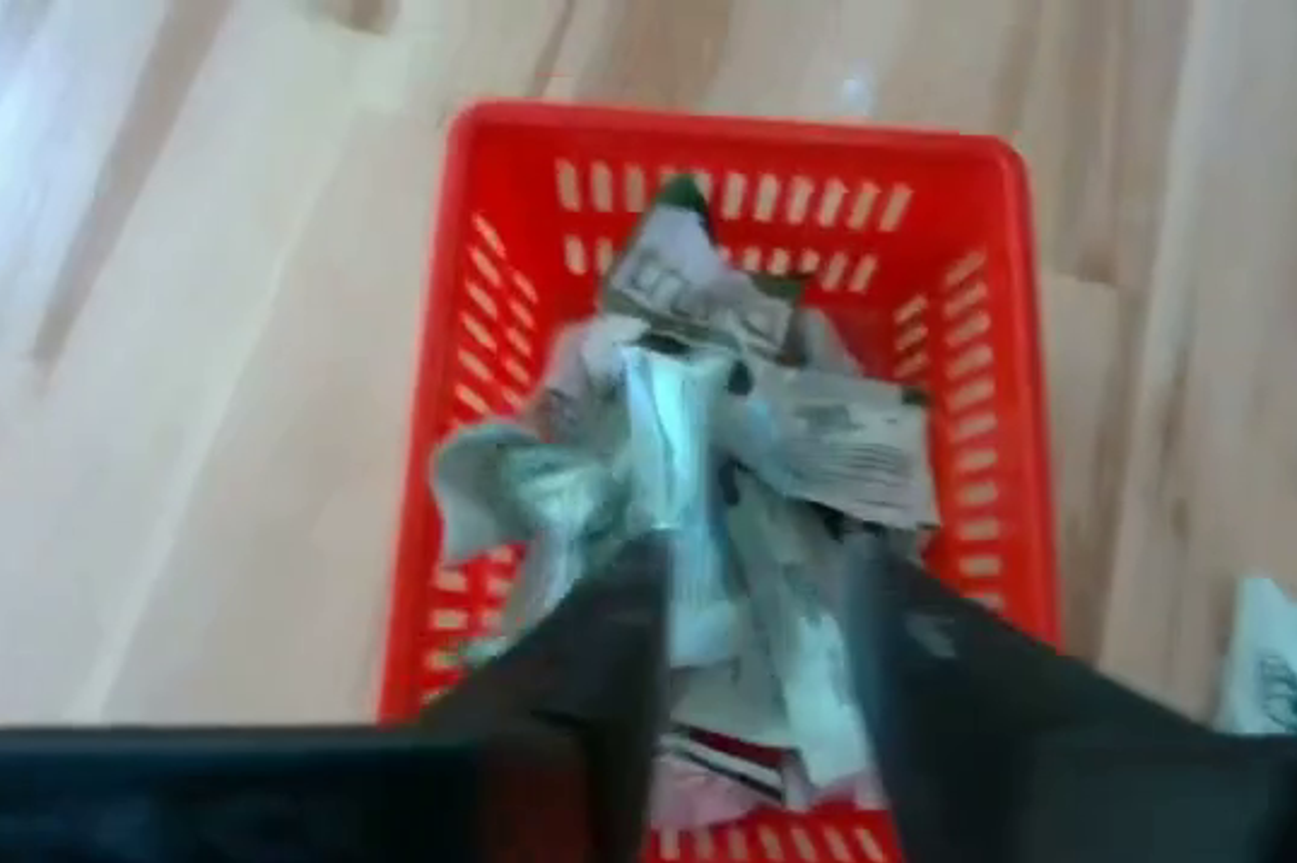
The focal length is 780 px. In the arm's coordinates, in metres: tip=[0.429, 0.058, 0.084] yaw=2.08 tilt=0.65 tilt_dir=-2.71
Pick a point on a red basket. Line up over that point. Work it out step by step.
Red basket: at (726, 459)
Where the gripper would land: (736, 604)
Offset right in the image ≈ -0.002 m
Offset up in the image ≈ 0.027 m
Image right, in the arm's axes = (cos(yaw), sin(yaw)) = (cos(2.08), sin(2.08)) = (-0.487, 0.873)
Image up, in the arm's axes = (-sin(yaw), cos(yaw)) = (-0.873, -0.487)
Move = offset right * image right + offset up * image up = -0.002 * (-0.487, 0.873) + 0.027 * (-0.873, -0.487) = (-0.023, -0.015) m
New position = tip + move = (0.429, 0.058) + (-0.023, -0.015) = (0.406, 0.043) m
Distance to move = sqrt((-0.023)^2 + (-0.015)^2) = 0.027 m
Lined up already (within 0.02 m)? 0.027 >= 0.02, so no
